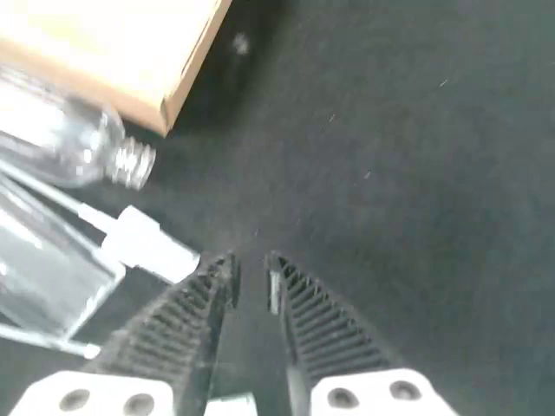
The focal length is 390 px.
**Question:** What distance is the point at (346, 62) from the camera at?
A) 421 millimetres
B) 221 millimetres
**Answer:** B)

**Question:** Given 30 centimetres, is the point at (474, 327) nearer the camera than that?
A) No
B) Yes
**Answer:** B)

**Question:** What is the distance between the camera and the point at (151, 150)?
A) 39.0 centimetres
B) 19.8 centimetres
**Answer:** B)

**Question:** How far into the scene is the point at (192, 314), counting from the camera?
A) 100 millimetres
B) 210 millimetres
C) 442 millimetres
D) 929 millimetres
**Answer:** A)

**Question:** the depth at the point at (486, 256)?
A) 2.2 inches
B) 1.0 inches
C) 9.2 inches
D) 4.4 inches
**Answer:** C)

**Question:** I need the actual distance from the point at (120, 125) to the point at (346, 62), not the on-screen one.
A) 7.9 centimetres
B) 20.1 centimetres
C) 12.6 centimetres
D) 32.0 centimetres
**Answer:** C)

